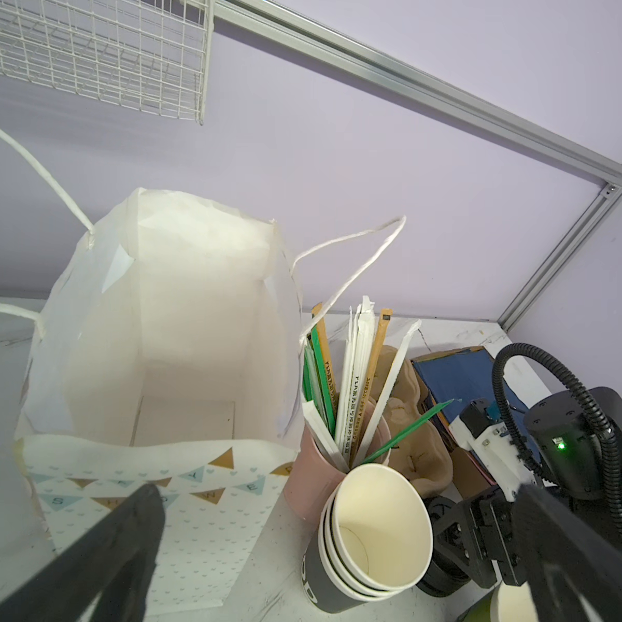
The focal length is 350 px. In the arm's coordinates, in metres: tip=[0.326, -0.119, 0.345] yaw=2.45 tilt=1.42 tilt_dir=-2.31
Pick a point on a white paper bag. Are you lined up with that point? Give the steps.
White paper bag: at (178, 333)
Where the gripper would land if lowered straight down: below the image
Gap right in the image: about -0.117 m
Gap up in the image: about 0.242 m
Image right, in the arm's axes = (cos(yaw), sin(yaw)) = (cos(2.45), sin(2.45)) = (-0.770, 0.638)
Image up, in the arm's axes = (-sin(yaw), cos(yaw)) = (-0.638, -0.770)
Move = gap right * image right + gap up * image up = -0.117 * (-0.770, 0.638) + 0.242 * (-0.638, -0.770) = (-0.064, -0.261) m
Target = tip + move = (0.326, -0.119) + (-0.064, -0.261) = (0.262, -0.380) m
Length of the move = sqrt((-0.064)^2 + (-0.261)^2) = 0.269 m
Lined up (within 0.02 m)? 0.269 >= 0.02, so no
